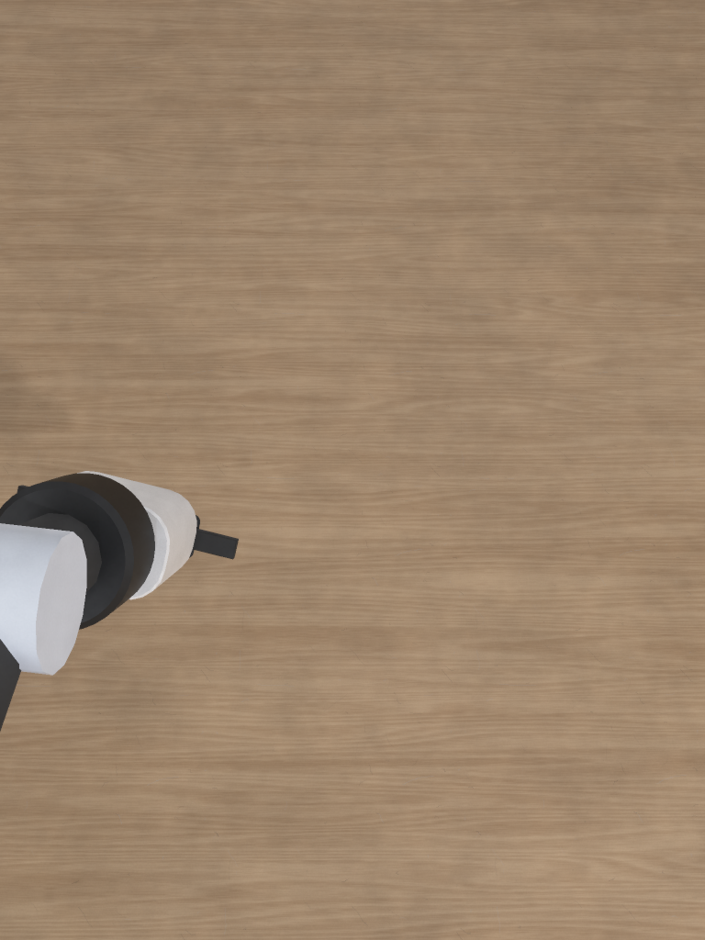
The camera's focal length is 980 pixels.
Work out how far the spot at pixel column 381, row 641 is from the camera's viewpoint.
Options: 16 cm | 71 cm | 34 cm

71 cm

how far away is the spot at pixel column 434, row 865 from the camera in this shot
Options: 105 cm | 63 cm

63 cm

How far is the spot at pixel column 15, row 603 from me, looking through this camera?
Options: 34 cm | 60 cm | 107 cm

34 cm

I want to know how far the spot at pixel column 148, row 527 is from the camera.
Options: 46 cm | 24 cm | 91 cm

46 cm

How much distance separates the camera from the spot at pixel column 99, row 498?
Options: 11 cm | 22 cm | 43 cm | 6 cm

43 cm

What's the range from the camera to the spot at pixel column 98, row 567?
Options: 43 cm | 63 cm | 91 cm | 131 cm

43 cm

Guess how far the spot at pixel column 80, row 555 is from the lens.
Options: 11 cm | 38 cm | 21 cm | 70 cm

38 cm

